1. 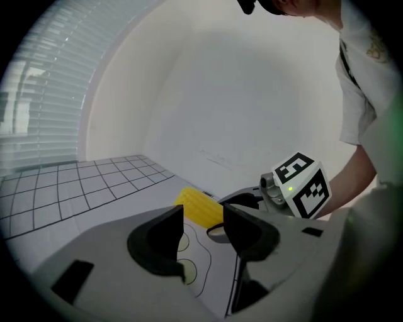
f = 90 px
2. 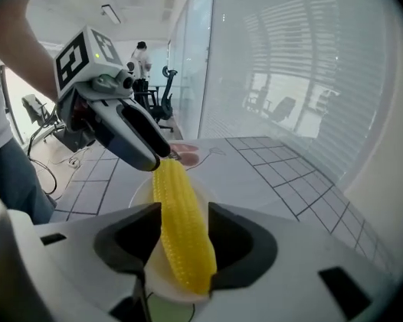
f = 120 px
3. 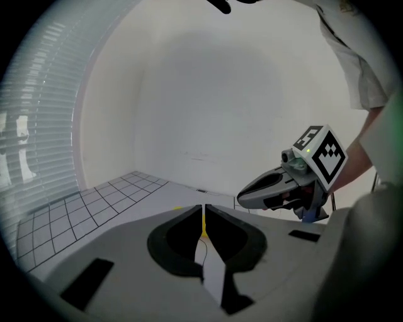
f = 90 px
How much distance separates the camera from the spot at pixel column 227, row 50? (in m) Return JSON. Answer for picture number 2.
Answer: {"estimate_m": 0.545}
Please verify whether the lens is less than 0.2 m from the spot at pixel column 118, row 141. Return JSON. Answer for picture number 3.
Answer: {"estimate": false}
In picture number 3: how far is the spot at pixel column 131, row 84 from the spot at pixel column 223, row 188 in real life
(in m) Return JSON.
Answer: {"estimate_m": 0.669}
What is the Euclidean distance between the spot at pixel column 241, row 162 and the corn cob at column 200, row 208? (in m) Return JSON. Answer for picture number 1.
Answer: {"estimate_m": 0.244}
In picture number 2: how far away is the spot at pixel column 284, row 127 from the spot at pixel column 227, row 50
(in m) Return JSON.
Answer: {"estimate_m": 0.605}
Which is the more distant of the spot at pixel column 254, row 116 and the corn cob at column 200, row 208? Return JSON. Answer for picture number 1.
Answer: {"estimate": "spot at pixel column 254, row 116"}
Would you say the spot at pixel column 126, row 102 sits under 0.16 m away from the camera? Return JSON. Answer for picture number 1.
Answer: {"estimate": false}
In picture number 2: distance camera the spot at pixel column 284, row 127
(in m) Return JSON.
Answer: {"estimate_m": 0.394}
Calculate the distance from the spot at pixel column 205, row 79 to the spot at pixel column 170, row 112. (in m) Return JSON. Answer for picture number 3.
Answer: {"estimate_m": 0.209}
